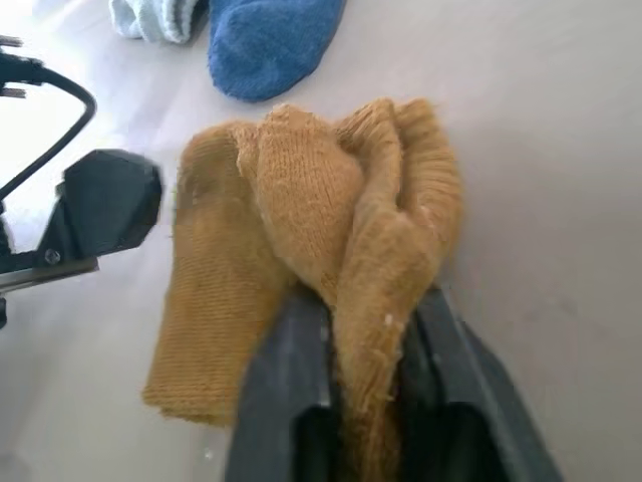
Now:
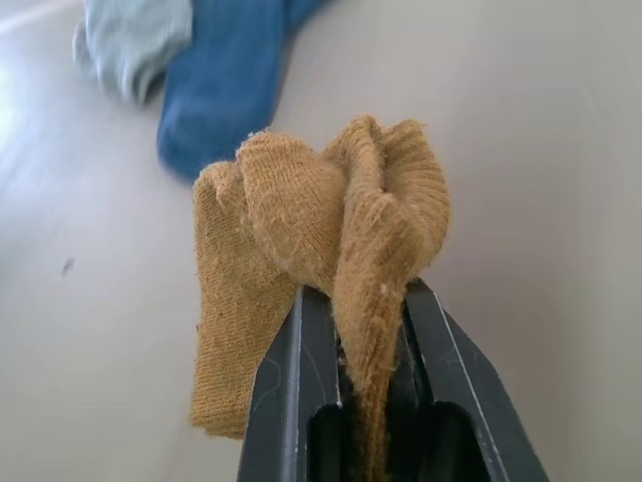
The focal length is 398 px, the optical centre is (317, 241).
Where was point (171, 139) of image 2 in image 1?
[224, 51]
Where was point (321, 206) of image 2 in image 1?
moved
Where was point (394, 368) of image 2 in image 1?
on the gripper
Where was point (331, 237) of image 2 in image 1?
moved
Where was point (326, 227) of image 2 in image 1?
moved
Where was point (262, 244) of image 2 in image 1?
moved
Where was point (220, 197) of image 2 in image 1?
moved
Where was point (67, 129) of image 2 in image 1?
[116, 87]
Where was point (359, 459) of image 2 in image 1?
on the gripper
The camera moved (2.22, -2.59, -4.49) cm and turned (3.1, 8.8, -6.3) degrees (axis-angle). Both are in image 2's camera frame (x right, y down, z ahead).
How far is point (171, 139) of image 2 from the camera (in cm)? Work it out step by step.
Same point in image 1: (224, 51)
Lens distortion: small
Without the rotation = (224, 51) rotated by (-3.1, -8.8, 6.3) degrees = (181, 57)
Parallax in y = 57 - 139 = -82 px
Pixels from centre = 57 - 241 = -184 px
Depth = (focal length * move down - pixels from centre * move ahead) / parallax = (398 * (-2.59) - (-184) * (-4.49)) / (-82) = (-1030.82 - 826.16) / (-82) = -1856.98 / (-82) = 22.6 cm
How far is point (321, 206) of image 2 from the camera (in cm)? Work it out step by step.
Same point in image 1: it moved, so can't triangulate
Depth by eye ~ 8.2 cm
